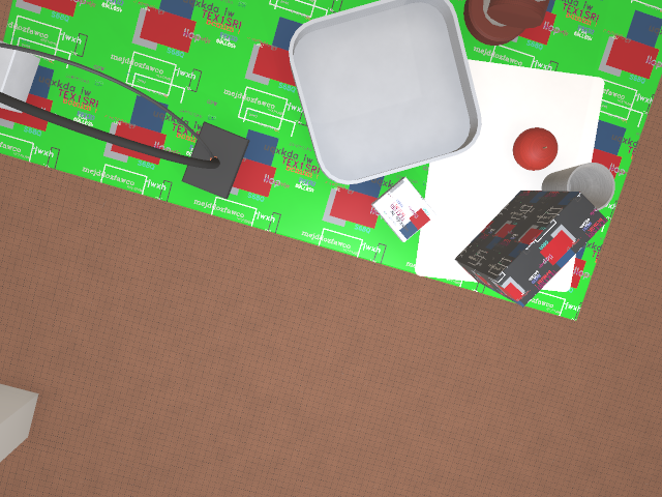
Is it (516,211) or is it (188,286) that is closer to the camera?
(516,211)

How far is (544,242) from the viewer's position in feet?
2.42

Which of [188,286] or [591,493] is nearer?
[188,286]

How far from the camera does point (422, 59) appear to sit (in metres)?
0.90

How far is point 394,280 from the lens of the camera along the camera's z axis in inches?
63.70

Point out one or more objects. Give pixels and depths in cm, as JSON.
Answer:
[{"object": "box", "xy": [531, 241], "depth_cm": 73.7}, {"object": "cup", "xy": [583, 181], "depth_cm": 89.4}, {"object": "tray", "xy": [385, 88], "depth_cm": 90.1}]

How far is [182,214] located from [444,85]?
0.92m

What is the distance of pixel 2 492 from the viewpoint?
5.354ft

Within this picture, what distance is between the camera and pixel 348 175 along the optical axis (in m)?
0.91

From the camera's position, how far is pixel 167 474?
5.416ft

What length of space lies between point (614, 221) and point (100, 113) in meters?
1.43

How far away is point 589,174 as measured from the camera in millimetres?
870

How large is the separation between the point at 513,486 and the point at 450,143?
1.26 metres

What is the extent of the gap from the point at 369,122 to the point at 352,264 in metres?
0.75

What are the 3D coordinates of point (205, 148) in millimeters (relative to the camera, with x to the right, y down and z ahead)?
(-192, -152, 840)

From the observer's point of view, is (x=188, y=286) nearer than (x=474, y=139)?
No

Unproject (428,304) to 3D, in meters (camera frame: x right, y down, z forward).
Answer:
(0.290, 0.167, 1.632)

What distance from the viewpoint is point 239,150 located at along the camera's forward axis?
0.88 m
